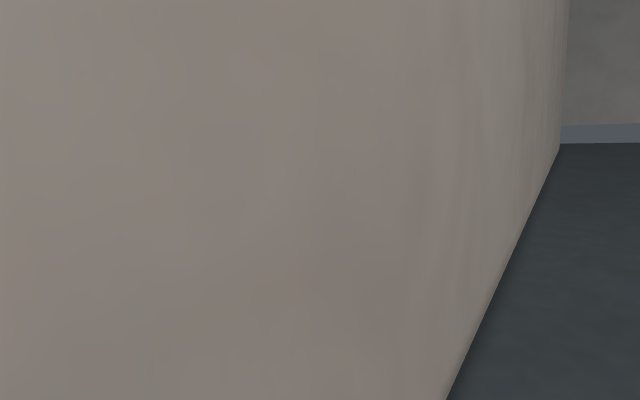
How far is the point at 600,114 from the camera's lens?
3.949 m

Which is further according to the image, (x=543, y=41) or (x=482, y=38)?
(x=543, y=41)

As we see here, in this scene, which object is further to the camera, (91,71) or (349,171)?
(349,171)

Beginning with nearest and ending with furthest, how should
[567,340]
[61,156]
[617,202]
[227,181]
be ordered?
[61,156] < [227,181] < [567,340] < [617,202]

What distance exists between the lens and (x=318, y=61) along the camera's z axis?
0.234 metres

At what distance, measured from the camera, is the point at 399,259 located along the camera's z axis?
36.6 cm

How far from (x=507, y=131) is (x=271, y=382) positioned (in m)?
0.801

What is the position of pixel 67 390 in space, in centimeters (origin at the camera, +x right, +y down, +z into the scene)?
(-8.9, 6.7, 12.9)

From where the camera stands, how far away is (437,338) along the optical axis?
49.5 cm

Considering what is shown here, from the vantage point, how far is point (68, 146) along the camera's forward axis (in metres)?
0.124

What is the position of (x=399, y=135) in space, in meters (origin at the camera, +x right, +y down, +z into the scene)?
(0.075, -0.061, 0.345)

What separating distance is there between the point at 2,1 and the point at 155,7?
0.164ft

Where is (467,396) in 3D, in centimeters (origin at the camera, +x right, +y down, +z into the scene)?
(22.5, 30.0, 55.7)

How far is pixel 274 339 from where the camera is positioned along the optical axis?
218 millimetres

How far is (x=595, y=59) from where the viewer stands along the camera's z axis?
151.92 inches

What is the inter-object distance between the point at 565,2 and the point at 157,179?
2.651 metres

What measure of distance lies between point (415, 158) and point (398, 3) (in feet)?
0.480

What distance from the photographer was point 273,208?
209 millimetres

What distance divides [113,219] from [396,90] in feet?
0.874

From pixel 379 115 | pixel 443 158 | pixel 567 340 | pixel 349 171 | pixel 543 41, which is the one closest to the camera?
pixel 349 171

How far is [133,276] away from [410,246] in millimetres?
298

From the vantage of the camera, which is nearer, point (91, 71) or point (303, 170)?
point (91, 71)

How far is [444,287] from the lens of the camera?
50.4 centimetres
